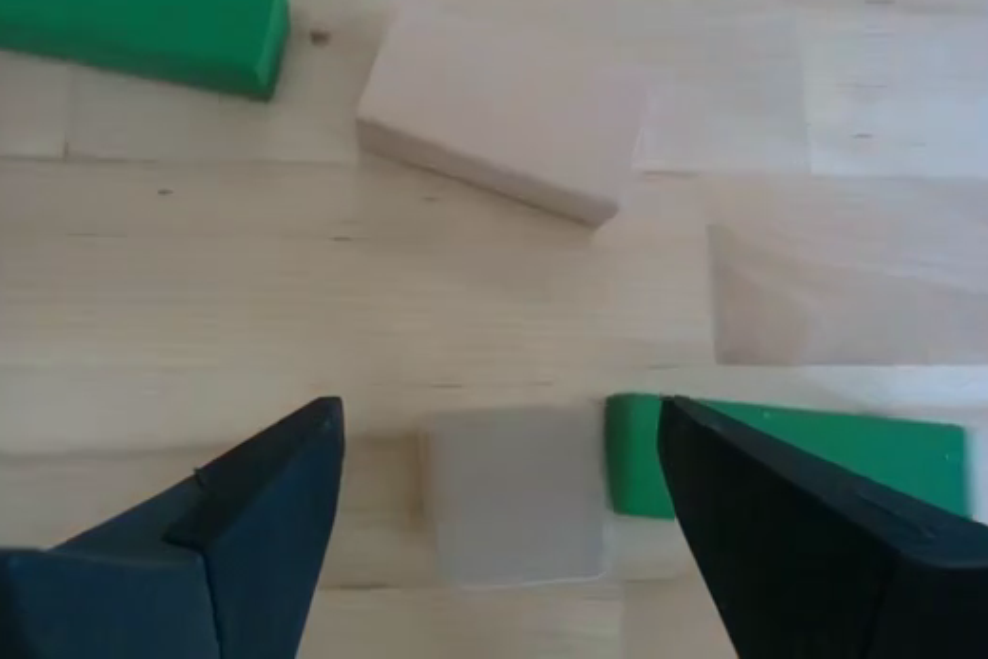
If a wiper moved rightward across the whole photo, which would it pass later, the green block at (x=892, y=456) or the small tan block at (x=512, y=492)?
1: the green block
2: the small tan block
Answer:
1
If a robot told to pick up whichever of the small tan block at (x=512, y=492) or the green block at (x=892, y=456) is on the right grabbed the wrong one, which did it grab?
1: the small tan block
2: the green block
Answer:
1
